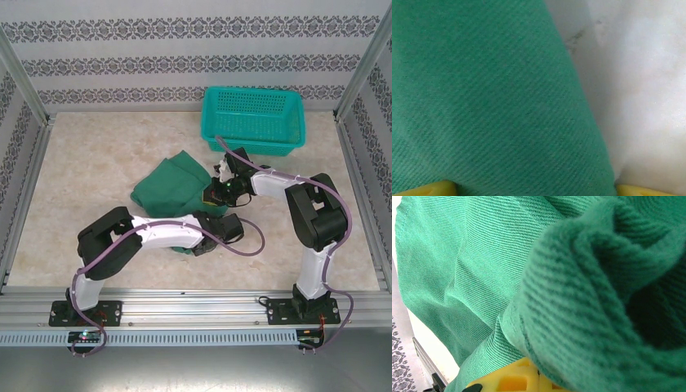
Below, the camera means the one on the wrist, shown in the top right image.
Homework: in the wrist camera image, how far above or below the gripper axis is the long pants at 481,95?

Up: 4.3 cm

hmm, the long pants at 481,95... left of my hand or right?

Left

